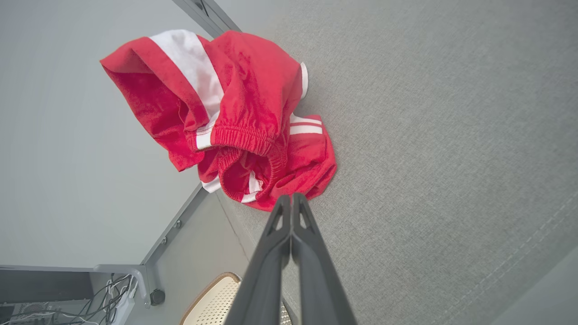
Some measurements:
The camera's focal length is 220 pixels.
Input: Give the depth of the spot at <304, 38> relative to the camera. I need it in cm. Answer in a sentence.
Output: Its depth is about 29.3 centimetres.
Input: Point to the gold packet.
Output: This photo doesn't show any gold packet.
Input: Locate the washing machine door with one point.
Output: I can't find the washing machine door in this picture.
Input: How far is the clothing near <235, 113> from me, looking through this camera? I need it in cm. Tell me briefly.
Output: 17.9 centimetres or so.
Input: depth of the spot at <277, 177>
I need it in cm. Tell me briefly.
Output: Close to 21.5 centimetres.
